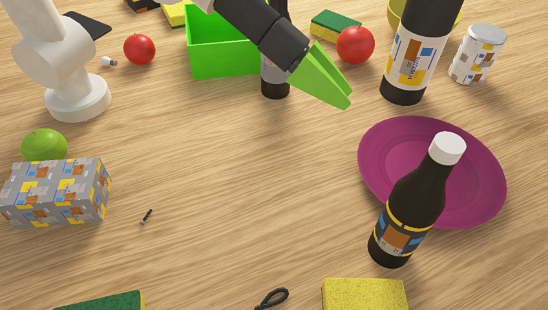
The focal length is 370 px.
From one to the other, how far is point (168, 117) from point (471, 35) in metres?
0.611

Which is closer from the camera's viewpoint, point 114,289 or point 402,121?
point 114,289

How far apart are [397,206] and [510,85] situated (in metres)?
0.559

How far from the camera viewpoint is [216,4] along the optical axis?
0.432 meters

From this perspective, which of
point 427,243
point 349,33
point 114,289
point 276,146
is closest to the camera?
point 114,289

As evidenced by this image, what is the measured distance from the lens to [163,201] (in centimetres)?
57.7

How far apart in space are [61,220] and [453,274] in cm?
56.6

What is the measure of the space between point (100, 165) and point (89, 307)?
207 millimetres

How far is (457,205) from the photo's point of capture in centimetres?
57.9

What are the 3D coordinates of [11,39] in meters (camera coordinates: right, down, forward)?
(-0.613, -0.269, 0.853)

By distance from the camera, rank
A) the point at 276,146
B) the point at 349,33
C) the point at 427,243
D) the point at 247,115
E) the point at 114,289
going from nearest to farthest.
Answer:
the point at 114,289 < the point at 427,243 < the point at 276,146 < the point at 247,115 < the point at 349,33

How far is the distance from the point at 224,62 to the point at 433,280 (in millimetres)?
548

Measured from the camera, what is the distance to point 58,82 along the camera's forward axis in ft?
1.993

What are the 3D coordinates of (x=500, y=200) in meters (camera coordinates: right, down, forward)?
(0.353, 0.071, 0.571)

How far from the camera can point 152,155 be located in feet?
2.090

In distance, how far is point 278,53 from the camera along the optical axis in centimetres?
43.4

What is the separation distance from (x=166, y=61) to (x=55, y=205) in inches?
16.48

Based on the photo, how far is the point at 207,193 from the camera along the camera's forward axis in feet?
1.931

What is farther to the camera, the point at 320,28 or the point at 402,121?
the point at 320,28

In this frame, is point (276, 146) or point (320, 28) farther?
point (320, 28)

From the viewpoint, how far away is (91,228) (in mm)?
543

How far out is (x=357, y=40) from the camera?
0.764 meters

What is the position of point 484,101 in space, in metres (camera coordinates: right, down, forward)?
(0.433, -0.111, 0.753)
